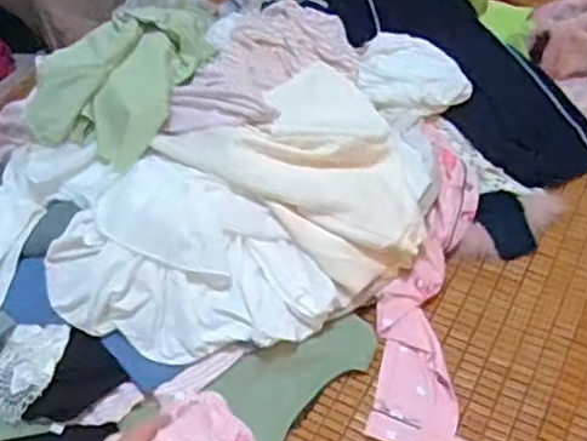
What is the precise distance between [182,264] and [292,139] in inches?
9.57

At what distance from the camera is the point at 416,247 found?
3.432 ft

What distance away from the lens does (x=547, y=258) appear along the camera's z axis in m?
1.157

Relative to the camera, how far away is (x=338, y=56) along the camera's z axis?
1.268 m

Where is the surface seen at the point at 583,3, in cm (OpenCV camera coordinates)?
(63.7, -47.7, 160.5)

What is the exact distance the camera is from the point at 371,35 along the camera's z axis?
4.375 ft

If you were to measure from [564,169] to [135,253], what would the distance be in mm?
774

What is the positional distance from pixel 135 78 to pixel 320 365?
531mm

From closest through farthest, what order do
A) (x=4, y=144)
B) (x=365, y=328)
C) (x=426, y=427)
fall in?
1. (x=426, y=427)
2. (x=365, y=328)
3. (x=4, y=144)

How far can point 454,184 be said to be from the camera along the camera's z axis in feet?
3.839

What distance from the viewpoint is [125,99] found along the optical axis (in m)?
1.134

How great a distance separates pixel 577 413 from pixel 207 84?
0.732m

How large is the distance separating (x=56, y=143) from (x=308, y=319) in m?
0.483

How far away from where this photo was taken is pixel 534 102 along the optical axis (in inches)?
54.33

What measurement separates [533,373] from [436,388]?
0.481 feet

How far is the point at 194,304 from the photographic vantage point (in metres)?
1.030

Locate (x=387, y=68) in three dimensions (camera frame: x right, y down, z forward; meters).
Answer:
(0.161, -0.260, 1.253)

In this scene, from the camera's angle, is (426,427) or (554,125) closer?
(426,427)

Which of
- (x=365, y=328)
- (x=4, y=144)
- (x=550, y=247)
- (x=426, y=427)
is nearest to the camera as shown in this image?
(x=426, y=427)

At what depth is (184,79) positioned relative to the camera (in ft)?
3.891

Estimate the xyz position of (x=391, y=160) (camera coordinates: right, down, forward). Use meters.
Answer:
(0.153, -0.094, 1.141)

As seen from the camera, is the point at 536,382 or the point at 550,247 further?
the point at 550,247

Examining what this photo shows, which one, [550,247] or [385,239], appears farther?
[550,247]
